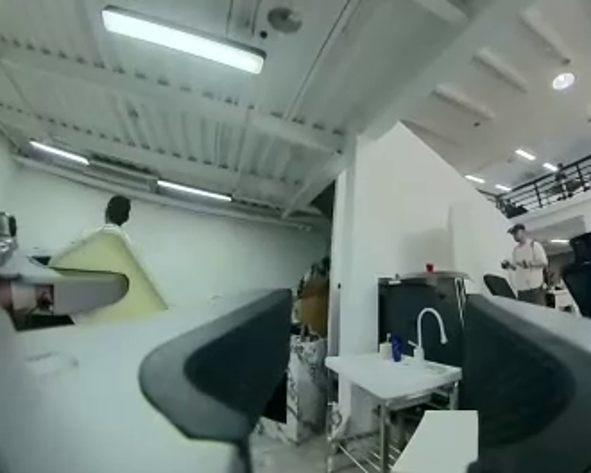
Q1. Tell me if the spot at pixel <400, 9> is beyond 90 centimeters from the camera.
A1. Yes.

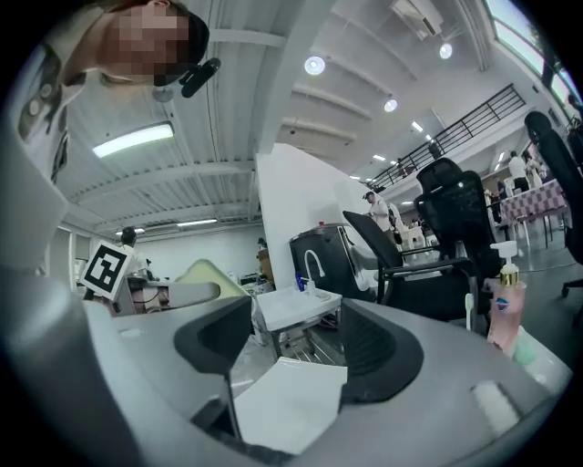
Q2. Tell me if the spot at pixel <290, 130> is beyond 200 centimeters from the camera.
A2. Yes.

